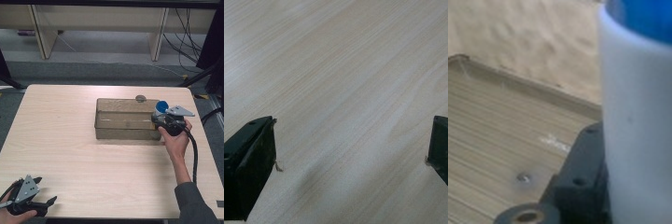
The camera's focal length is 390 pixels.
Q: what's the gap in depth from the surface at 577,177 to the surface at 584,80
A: 184 millimetres.
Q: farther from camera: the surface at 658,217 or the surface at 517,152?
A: the surface at 517,152
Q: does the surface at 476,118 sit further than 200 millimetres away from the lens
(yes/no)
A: yes
